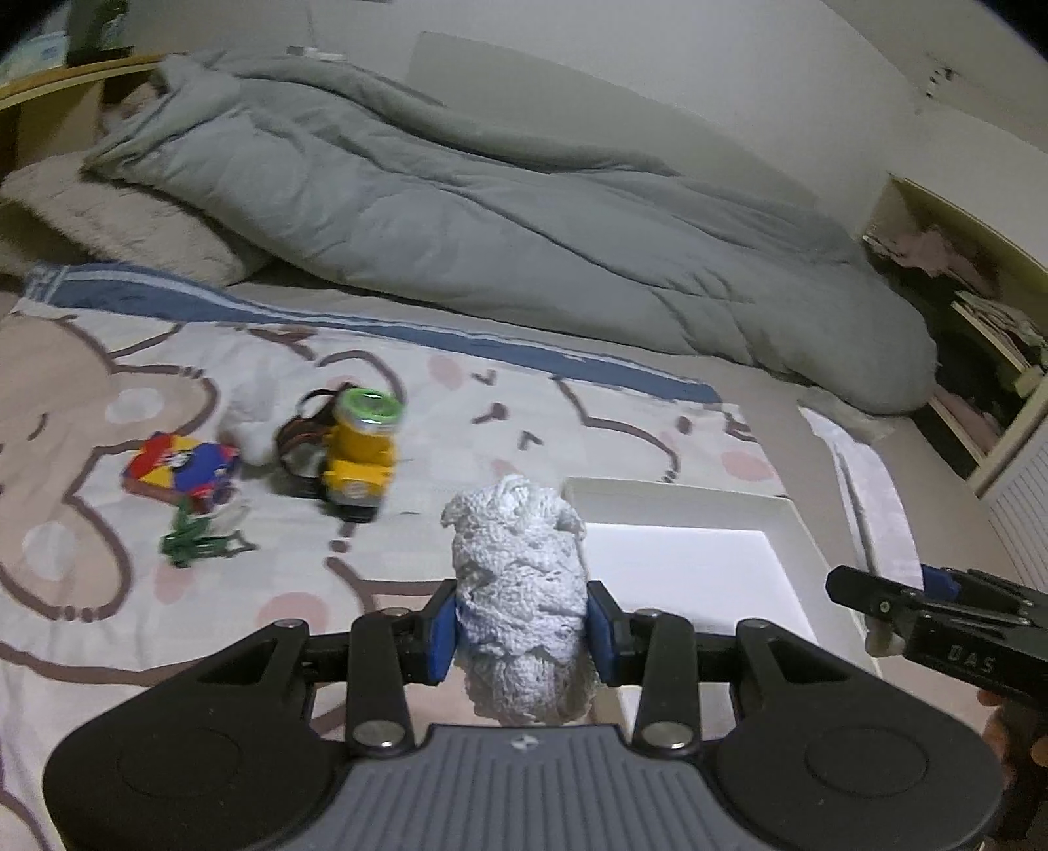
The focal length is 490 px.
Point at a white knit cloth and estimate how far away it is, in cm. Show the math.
Position in the image: (525, 663)
Endpoints: (457, 608), (586, 593)
Size in pixels = √((586 − 457)² + (608 − 593)²) = 130 px
Actual size ≈ 3.5 cm
Depth = focal length × actual size / size in pixels = 490 × 3.5 / 130 = 13.2 cm
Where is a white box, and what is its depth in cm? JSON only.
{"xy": [718, 560], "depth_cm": 44.8}
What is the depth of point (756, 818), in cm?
4.1
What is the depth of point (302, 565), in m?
0.318
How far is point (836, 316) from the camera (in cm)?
86.6
